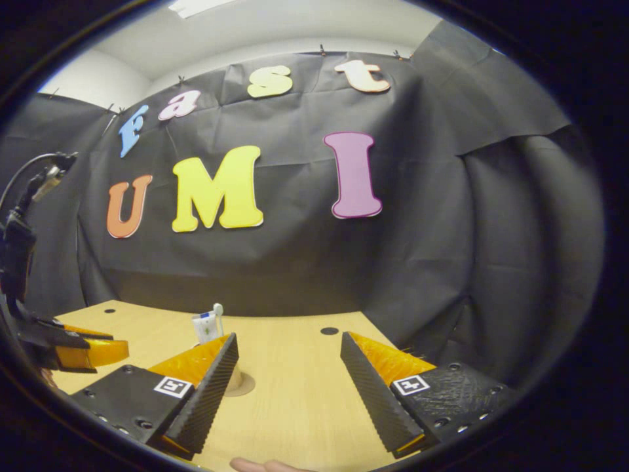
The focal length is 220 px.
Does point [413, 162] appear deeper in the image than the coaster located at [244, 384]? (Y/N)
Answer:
Y
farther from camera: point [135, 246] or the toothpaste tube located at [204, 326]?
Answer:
Farther: point [135, 246]
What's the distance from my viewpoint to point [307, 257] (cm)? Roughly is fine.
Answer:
The depth is 64 centimeters.
